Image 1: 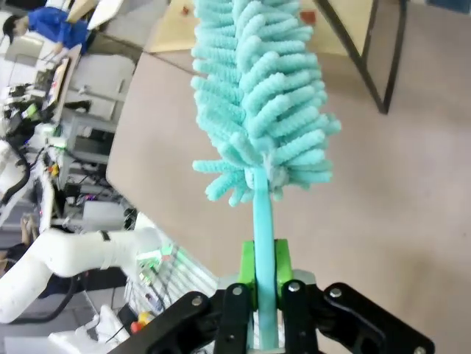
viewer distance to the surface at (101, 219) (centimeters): 206
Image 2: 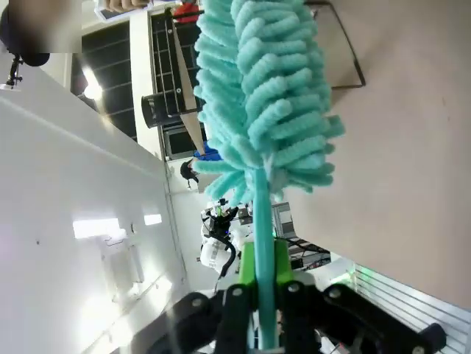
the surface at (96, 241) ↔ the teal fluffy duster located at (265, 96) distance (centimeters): 292
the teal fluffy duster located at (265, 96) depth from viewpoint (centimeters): 12
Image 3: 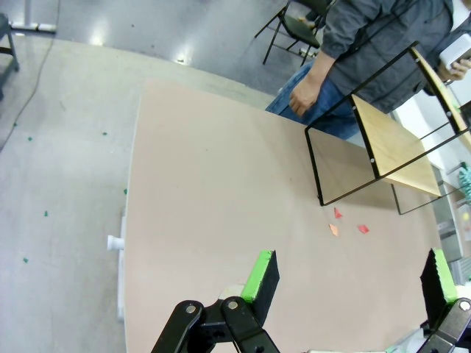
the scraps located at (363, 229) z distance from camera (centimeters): 72
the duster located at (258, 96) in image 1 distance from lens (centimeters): 13
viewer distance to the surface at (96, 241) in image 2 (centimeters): 257
